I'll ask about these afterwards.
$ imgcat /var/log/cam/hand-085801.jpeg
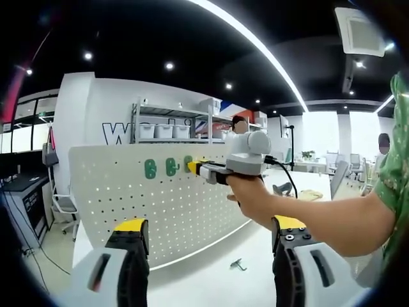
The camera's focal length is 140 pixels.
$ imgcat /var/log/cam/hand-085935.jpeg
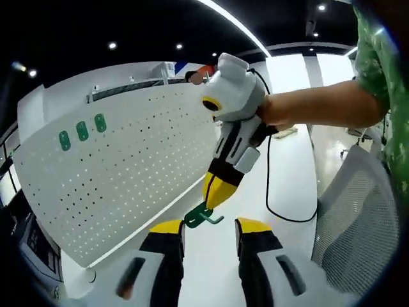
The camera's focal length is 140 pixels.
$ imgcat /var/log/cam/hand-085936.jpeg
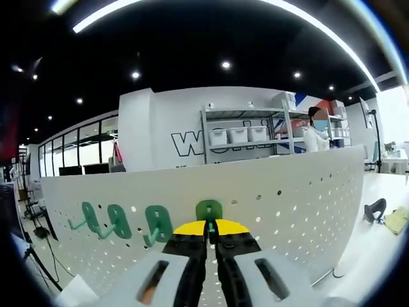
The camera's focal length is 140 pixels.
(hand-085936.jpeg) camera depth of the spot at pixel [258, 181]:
12 cm
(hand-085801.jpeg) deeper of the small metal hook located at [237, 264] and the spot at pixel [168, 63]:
the spot at pixel [168, 63]
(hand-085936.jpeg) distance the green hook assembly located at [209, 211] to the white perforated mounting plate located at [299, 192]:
11 cm
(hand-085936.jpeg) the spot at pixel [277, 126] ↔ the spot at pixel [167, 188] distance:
305 cm
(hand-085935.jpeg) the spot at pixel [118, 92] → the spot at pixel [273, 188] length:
271 cm
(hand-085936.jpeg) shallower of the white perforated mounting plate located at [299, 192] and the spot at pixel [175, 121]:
the white perforated mounting plate located at [299, 192]
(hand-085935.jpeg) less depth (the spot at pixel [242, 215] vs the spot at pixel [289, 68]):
the spot at pixel [242, 215]
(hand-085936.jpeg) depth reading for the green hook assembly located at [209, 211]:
12 cm
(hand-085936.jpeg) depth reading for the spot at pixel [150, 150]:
221 cm
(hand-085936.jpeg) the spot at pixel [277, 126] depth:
264 cm
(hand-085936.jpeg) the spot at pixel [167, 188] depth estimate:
12 cm
